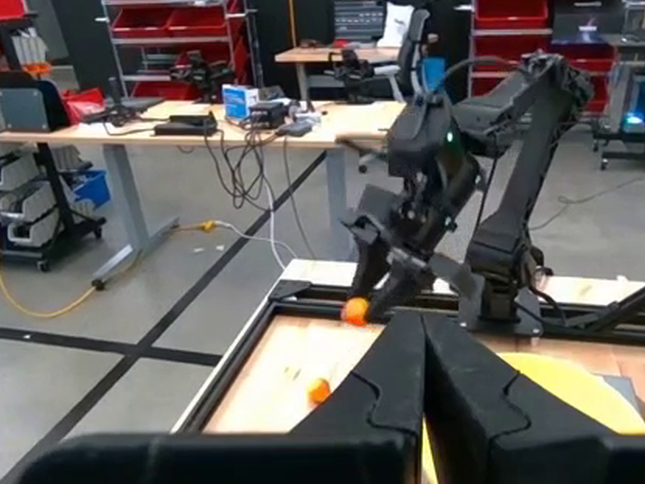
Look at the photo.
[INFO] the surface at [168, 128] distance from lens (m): 2.2
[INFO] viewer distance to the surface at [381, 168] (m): 3.9
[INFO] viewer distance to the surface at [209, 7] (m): 4.7
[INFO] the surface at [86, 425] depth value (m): 1.8
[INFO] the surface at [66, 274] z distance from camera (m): 2.8
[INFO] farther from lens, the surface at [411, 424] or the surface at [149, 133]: surface at [149, 133]
